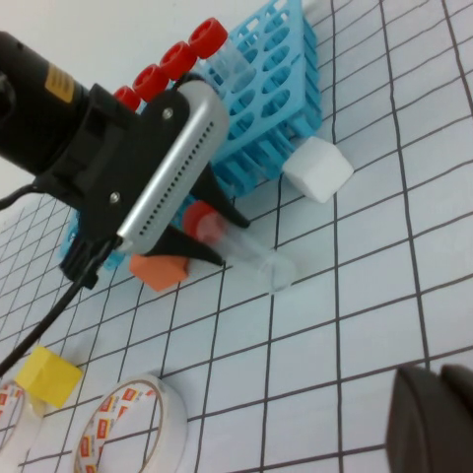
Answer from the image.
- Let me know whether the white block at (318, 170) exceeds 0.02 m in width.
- yes
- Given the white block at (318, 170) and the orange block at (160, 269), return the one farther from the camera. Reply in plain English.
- I'd go with the orange block.
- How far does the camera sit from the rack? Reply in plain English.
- 0.44 m.
